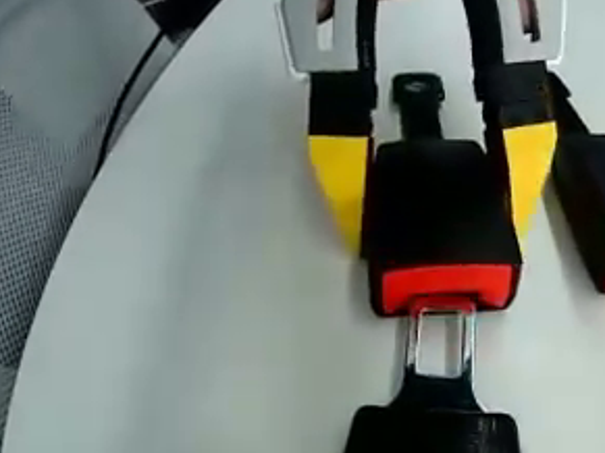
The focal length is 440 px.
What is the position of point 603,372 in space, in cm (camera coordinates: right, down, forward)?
(10.0, 4.8, 11.6)

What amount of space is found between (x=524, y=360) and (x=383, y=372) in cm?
4.8

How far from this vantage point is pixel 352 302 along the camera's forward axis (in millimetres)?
157

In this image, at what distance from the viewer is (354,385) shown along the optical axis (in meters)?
0.136

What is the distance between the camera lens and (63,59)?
252 millimetres

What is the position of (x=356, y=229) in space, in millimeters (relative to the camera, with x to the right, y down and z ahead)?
(20, 1, 159)

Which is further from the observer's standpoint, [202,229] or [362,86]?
[202,229]

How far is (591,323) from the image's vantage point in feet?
0.424

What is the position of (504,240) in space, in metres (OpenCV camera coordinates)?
(0.062, 0.003, 0.127)

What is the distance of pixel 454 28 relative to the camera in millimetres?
291

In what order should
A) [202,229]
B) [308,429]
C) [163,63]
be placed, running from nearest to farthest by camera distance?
[308,429], [202,229], [163,63]

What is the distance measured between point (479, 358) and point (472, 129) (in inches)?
4.85

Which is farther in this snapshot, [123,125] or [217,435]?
[123,125]

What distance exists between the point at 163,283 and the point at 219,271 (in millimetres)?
27

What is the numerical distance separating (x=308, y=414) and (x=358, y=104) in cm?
10.2

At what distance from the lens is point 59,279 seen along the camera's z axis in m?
0.203

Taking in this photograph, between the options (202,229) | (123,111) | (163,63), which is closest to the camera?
(202,229)

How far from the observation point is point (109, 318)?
0.178m

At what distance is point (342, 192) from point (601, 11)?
13.51 inches

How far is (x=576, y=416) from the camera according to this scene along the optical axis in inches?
4.33

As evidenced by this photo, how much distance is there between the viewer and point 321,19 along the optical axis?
13.6cm

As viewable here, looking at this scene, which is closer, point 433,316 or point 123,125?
point 433,316

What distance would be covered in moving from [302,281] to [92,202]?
0.477ft
